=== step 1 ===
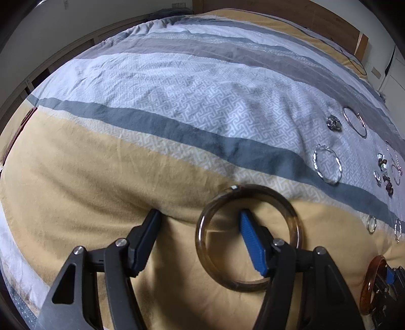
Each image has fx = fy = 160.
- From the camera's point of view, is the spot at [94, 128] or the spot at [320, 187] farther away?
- the spot at [94, 128]
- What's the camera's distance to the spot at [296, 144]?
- 11.8 cm
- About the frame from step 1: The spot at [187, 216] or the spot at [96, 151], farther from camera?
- the spot at [96, 151]
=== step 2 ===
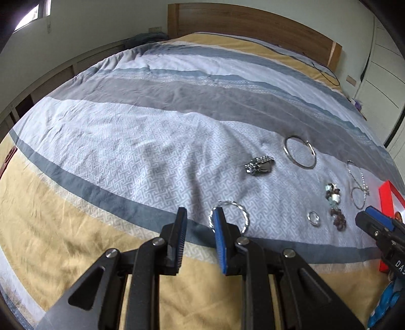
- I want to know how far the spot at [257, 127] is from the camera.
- 24.1 cm
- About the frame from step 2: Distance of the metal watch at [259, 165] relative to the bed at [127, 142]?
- 18.3 cm
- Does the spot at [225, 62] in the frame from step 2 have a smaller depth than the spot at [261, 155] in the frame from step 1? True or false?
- false
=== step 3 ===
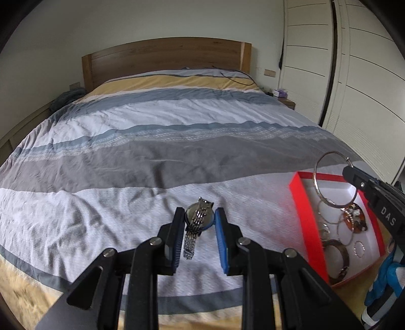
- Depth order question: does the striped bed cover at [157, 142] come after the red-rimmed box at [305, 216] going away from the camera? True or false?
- true
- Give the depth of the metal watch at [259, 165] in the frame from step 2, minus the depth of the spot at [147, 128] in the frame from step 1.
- 6.4 cm
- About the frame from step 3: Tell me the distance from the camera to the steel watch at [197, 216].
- 11.2 cm
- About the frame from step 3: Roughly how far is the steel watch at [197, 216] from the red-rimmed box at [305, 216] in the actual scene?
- 18.4 cm
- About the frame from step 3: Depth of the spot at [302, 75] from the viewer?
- 118.4 cm
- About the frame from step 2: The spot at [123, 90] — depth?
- 31.7 cm
